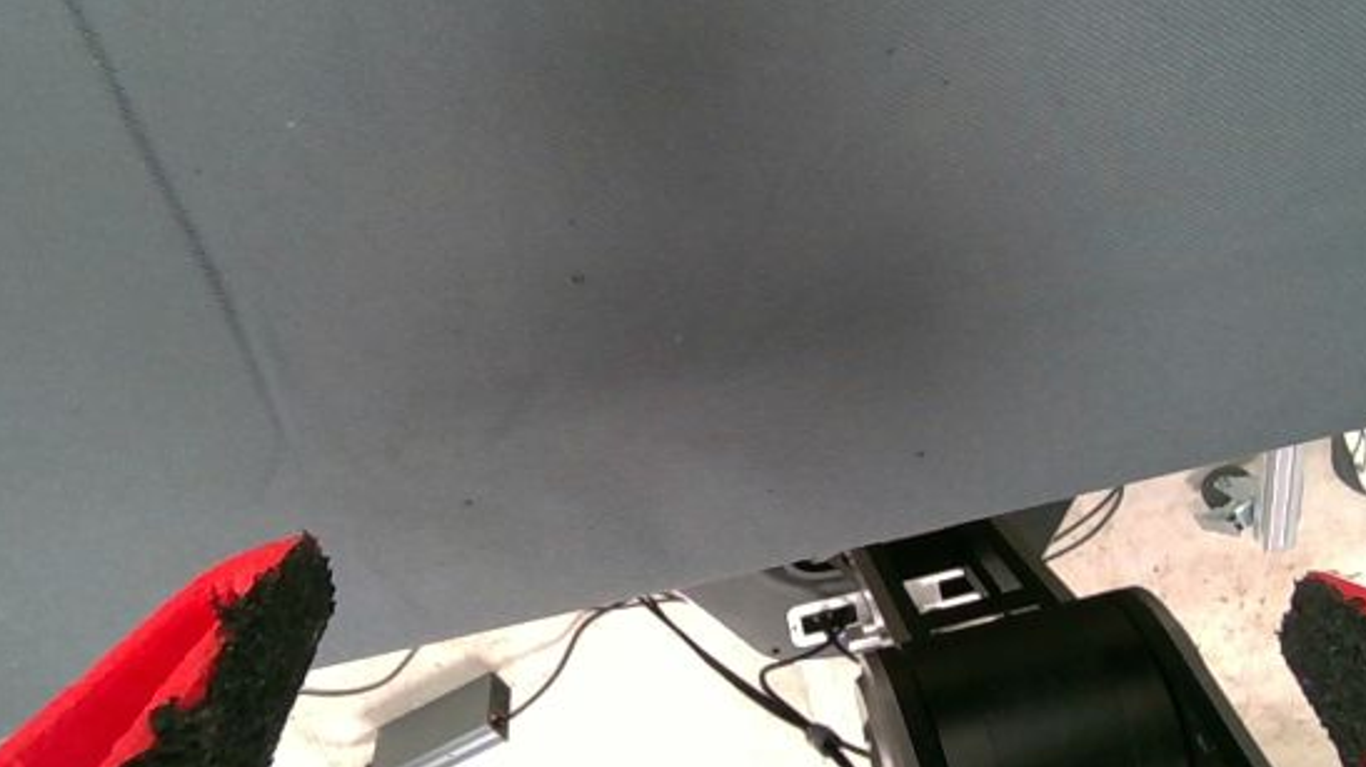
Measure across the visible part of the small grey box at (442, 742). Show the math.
Real size: about 9.6 cm
Edges: (425, 705), (453, 764)
Size in pixels = sqrt((453 - 425)^2 + (764 - 705)^2) = 65 px
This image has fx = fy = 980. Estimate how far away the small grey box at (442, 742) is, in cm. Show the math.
Distance from the camera = focal length * real size / size in pixels = 980 * 9.6 / 65 = 144.7 cm
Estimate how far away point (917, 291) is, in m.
0.214
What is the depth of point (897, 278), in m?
0.212
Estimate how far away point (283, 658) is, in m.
0.086
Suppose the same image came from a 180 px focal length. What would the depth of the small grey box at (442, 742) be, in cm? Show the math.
Distance from the camera = focal length * real size / size in pixels = 180 * 9.6 / 65 = 26.6 cm
